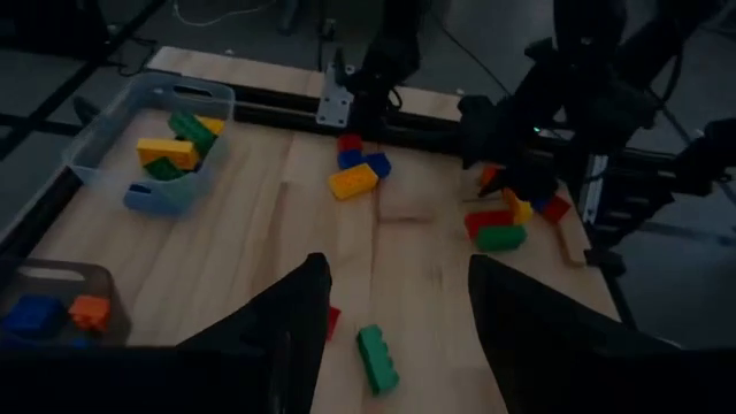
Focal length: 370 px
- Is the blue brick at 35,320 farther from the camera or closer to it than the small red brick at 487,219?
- closer
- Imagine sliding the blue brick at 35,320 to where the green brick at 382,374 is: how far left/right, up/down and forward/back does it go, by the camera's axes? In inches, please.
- 12.9 inches to the right, 2.2 inches down, 0.6 inches forward
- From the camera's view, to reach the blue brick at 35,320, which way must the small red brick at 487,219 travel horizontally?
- left
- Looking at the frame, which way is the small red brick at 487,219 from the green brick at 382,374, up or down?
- up
